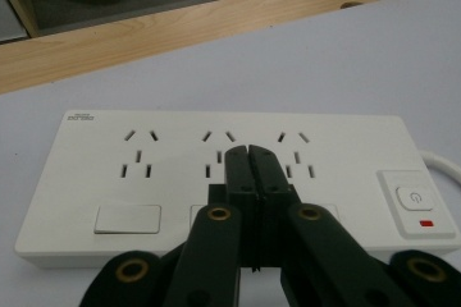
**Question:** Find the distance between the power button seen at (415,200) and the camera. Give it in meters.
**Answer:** 0.143 m

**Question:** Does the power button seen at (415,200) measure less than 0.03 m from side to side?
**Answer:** yes

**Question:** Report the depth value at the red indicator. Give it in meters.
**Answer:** 0.137 m

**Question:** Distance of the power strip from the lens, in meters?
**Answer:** 0.148 m

